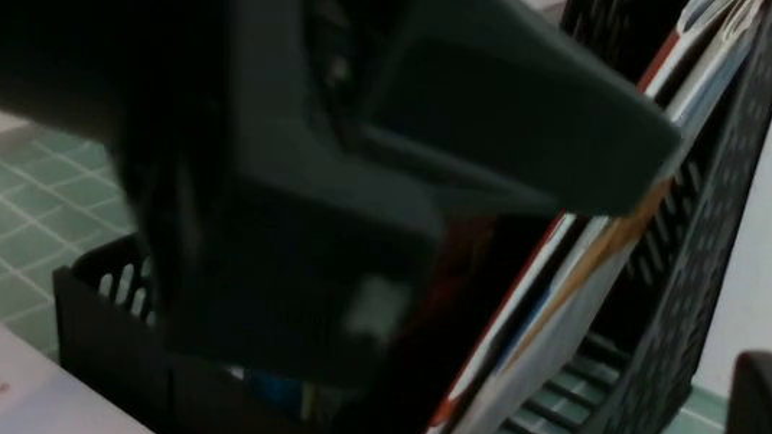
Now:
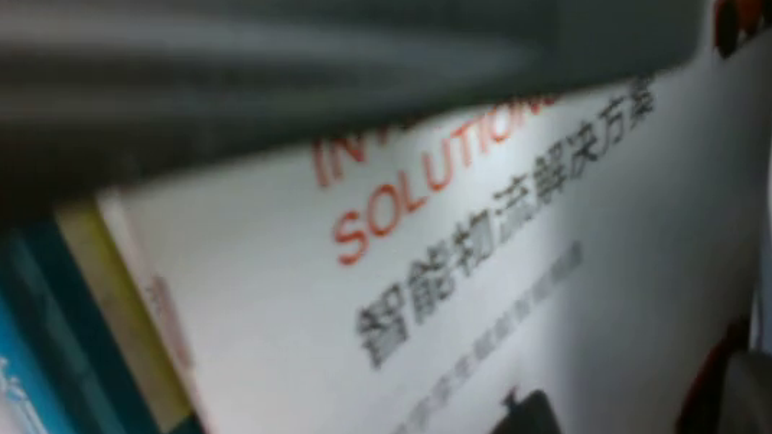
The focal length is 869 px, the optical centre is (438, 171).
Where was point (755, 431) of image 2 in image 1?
on the gripper
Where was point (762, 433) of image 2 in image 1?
on the gripper
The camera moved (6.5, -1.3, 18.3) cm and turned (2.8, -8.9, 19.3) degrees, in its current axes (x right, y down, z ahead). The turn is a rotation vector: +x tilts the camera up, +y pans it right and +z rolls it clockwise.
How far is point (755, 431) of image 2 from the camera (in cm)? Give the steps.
In image 1: it moves with the camera, so can't triangulate
Depth: about 9.5 cm
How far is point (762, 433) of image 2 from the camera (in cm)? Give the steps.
In image 1: it moves with the camera, so can't triangulate
Depth: about 9.1 cm
